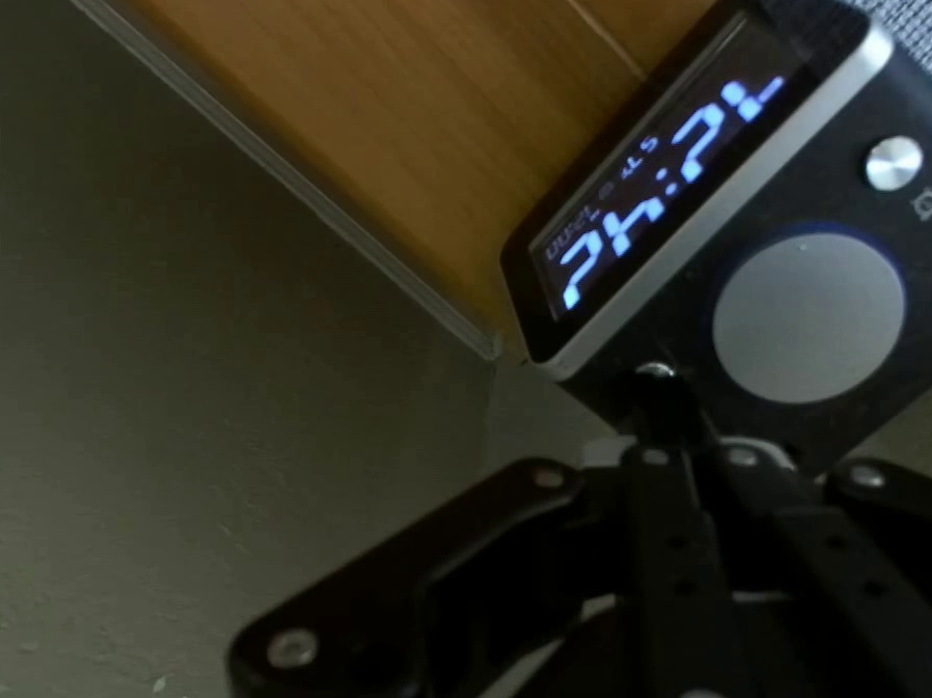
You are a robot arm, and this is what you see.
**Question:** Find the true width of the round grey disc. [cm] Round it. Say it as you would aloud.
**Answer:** Four centimetres

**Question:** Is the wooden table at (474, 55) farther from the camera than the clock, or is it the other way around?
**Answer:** The wooden table

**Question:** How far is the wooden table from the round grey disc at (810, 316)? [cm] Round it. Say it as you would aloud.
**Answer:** Eleven centimetres

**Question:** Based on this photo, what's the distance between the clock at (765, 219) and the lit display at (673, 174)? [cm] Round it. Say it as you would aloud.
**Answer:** Three centimetres

